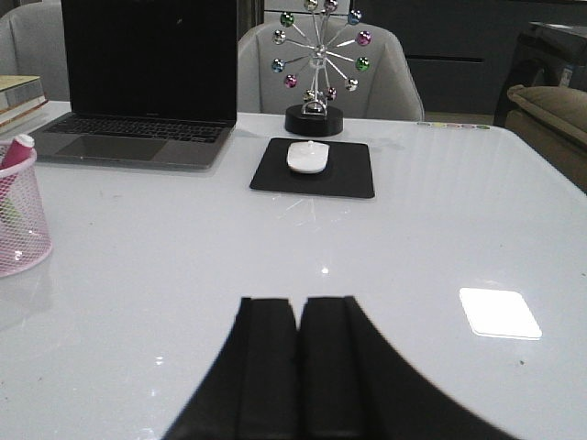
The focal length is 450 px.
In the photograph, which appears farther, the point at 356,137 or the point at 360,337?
the point at 356,137

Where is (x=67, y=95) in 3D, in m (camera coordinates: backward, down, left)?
(-1.183, -0.295, 0.580)

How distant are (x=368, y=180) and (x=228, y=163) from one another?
0.203 meters

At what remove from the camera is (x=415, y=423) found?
0.228ft

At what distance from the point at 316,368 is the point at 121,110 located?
2.676 ft

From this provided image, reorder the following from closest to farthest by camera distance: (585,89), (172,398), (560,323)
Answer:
(172,398), (560,323), (585,89)

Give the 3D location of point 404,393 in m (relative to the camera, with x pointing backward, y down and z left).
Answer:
(-0.078, 0.031, -0.019)

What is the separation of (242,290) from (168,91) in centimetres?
51.4

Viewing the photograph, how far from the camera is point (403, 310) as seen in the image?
387mm

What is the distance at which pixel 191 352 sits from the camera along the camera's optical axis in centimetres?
33.7

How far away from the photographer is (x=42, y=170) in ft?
2.018

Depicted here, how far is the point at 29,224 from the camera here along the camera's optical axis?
41.4 centimetres

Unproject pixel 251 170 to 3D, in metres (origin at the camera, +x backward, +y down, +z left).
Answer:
(-0.639, -0.055, 0.055)

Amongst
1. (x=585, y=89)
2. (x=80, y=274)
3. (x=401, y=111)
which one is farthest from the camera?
(x=585, y=89)

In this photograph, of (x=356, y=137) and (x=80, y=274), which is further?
(x=356, y=137)

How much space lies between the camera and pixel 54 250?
17.59 inches

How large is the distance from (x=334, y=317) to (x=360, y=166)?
0.573 metres

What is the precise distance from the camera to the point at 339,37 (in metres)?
1.030

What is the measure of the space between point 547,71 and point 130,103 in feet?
5.312

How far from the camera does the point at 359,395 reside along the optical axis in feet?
0.269

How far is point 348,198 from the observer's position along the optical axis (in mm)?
573

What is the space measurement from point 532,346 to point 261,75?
83.1 cm
